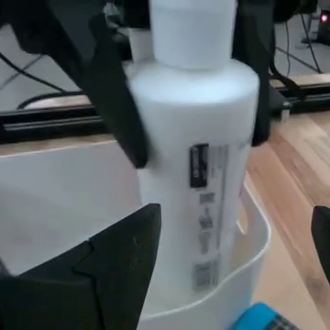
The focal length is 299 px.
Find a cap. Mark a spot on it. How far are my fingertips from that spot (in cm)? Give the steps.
Where the fingertips would meet: at (238, 216), depth: about 10.9 cm
Cap: at (191, 28), depth: about 9.3 cm
Ahead = object depth - fingertip depth = 9.3 - 10.9 = -1.6 cm
Right of the fingertips: about -1.6 cm
Down from the fingertips: about -6.1 cm
Straight-line distance = sqrt(ahead^2 + right^2 + down^2) = sqrt((-1.6)^2 + (-1.6)^2 + (-6.1)^2) = 6.5 cm
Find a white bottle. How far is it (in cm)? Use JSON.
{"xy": [191, 156], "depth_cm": 10.5}
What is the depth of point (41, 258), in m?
0.24
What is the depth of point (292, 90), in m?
0.47
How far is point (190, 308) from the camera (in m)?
0.14
